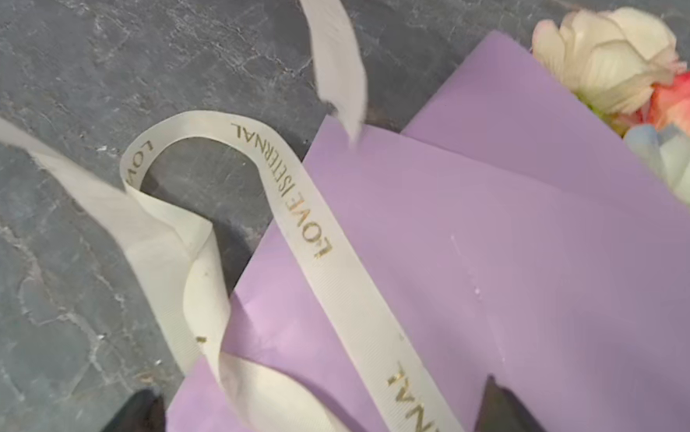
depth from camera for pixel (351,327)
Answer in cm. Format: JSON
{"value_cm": 24.5}
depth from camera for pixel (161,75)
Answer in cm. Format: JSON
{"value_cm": 35.2}
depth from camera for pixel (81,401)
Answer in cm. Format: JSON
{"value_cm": 26.5}
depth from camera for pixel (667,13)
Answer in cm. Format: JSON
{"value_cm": 37.6}
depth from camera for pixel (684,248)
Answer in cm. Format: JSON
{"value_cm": 23.0}
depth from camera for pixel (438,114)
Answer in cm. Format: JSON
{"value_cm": 29.3}
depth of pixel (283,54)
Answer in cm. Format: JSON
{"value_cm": 35.9}
